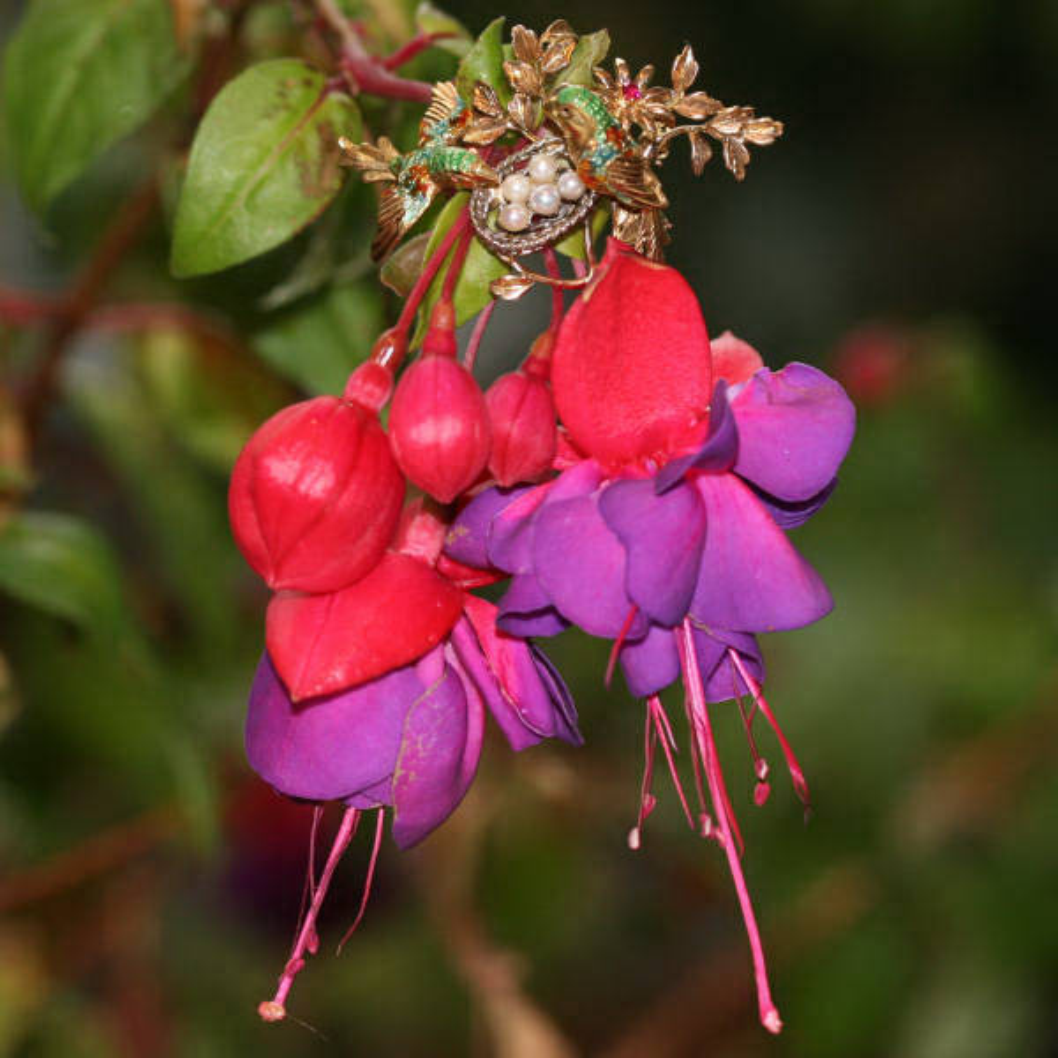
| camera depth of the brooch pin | 269 mm. |
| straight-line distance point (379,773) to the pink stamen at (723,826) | 42 mm. |
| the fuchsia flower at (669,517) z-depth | 254 mm. |
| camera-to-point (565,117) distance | 264 mm. |
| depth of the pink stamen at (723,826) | 255 mm. |
